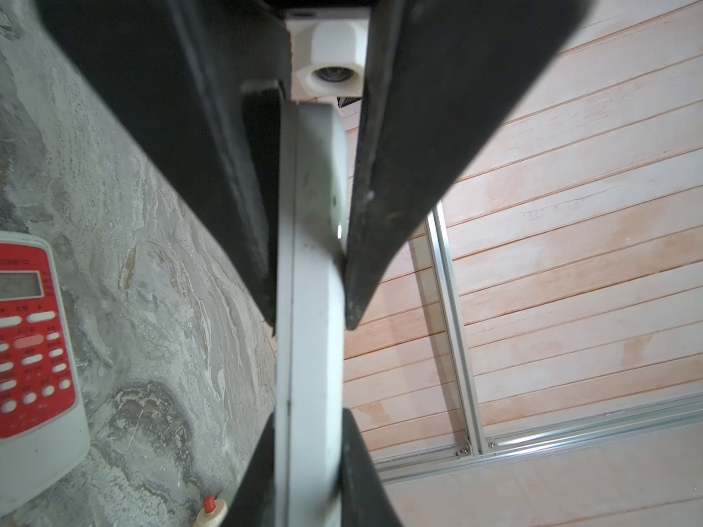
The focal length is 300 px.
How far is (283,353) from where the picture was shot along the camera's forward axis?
0.063m

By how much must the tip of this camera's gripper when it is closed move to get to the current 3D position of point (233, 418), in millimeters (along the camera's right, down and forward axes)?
(-141, 142, 278)

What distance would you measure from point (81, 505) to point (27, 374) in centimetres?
8.9

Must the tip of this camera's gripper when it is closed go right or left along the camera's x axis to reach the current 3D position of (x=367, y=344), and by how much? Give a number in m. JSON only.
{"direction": "right", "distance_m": 0.043}

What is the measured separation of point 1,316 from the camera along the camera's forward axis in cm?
12.8

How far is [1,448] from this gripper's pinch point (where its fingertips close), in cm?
15.6

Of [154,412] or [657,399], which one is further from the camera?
[657,399]

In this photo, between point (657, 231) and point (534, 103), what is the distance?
345mm

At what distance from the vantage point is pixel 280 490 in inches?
2.42

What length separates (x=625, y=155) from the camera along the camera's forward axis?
62.8cm

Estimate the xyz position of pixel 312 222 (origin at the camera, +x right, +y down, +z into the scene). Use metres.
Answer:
(-0.009, -0.008, 0.063)

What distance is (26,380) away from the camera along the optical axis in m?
0.133

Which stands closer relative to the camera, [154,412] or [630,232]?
[154,412]

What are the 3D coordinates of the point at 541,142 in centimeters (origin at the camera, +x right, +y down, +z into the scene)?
(34.3, -21.1, 60.3)

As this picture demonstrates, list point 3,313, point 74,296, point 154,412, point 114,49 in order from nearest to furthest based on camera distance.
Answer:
point 114,49 < point 3,313 < point 74,296 < point 154,412

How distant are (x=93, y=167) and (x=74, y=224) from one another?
64mm

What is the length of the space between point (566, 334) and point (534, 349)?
0.221 ft

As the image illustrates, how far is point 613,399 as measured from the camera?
75.6 centimetres

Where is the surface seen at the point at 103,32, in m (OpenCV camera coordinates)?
(-0.029, -0.025, 0.029)

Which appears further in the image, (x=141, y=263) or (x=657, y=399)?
(x=657, y=399)

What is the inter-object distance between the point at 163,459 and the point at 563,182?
29.35 inches

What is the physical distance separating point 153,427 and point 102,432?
0.052 metres

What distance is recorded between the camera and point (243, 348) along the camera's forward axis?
0.455m

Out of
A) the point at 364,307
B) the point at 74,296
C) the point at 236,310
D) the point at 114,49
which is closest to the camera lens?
the point at 114,49

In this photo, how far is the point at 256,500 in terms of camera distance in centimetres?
5.3

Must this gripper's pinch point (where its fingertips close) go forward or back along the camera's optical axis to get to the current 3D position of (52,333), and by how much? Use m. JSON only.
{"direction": "forward", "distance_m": 0.057}

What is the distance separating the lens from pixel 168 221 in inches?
13.08
